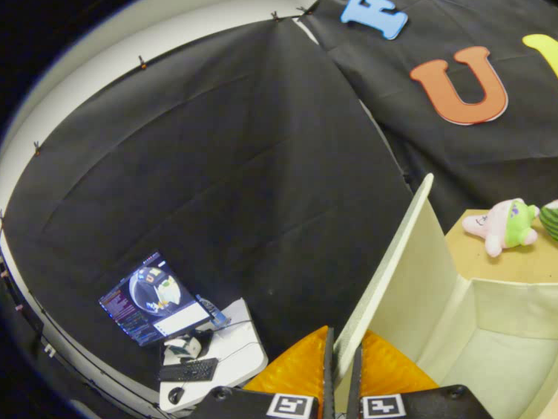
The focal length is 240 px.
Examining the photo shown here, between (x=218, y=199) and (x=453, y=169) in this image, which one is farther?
(x=218, y=199)

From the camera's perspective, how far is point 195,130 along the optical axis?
83.7cm

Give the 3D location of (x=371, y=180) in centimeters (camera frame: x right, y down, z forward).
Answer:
(35.6, -13.5, 88.7)

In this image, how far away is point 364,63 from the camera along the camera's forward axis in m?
0.728

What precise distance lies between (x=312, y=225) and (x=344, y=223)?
130 mm

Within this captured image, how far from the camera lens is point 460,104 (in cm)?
53.0

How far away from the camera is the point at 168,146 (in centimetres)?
84.6

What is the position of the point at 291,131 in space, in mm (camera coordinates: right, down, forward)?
(33, -331, 851)

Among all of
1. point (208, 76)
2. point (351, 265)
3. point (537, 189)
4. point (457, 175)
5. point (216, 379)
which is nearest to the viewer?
point (537, 189)

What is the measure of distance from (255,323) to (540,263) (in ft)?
3.892

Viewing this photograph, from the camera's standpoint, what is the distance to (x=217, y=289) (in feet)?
3.310

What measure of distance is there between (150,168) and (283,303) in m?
0.894

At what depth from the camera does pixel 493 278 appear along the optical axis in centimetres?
37.0

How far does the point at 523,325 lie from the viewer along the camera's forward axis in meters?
0.181

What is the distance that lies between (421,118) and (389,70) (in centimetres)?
25.2

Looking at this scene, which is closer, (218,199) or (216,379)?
(216,379)

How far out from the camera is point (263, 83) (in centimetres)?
80.4
